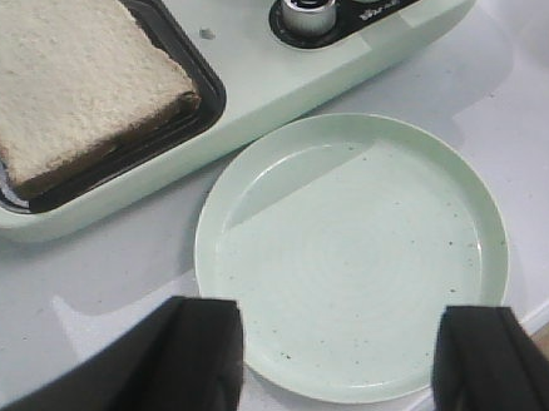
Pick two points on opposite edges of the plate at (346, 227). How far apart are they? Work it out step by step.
True span ≈ 18.2 cm
Opposite edges: (249, 365), (443, 144)
Span in the image = √((443 − 249)² + (365 − 144)²) = 294 px
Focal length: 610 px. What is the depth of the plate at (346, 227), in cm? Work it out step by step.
Distance = focal length × true span ÷ span in the image = 610 × 18.2 ÷ 294 = 37.8 cm
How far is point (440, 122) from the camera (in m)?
0.43
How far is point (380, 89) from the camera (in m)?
0.44
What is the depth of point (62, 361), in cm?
34.5
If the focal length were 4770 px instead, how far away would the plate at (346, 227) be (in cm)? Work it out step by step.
Distance = focal length × true span ÷ span in the image = 4770 × 18.2 ÷ 294 = 295.3 cm
